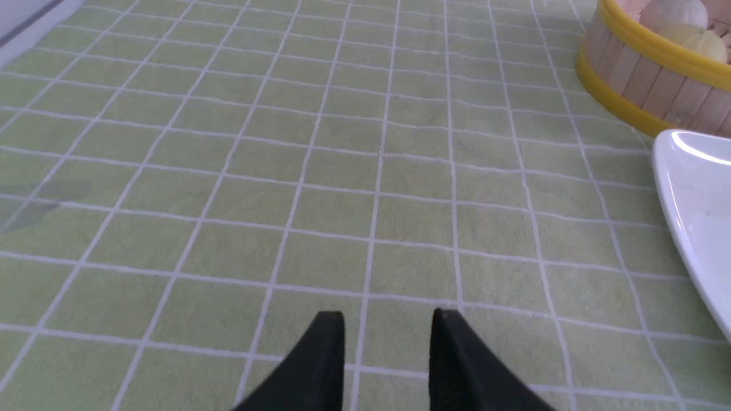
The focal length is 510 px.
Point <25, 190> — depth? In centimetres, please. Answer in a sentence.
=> Point <25, 190> has a depth from the camera of 29.4 centimetres.
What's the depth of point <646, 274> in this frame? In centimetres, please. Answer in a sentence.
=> Relative to the camera, point <646, 274> sits at a depth of 29.3 centimetres.
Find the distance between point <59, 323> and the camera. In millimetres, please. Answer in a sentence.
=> In camera coordinates, point <59, 323> has a depth of 236 millimetres.
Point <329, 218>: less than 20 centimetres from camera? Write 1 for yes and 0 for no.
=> 0
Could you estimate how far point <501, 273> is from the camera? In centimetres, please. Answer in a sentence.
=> The distance from the camera to point <501, 273> is 28.3 centimetres.
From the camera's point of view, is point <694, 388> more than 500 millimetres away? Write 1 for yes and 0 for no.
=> 0
